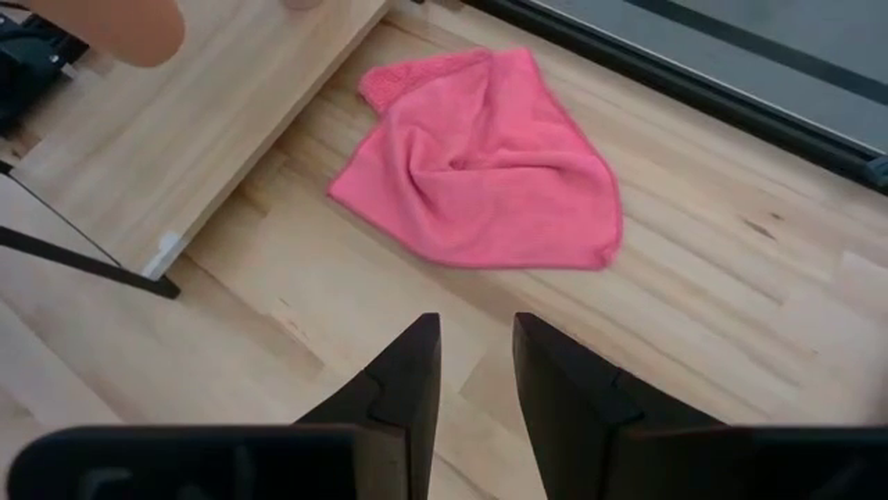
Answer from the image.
[INFO] pink cloth pixel: <479, 160>
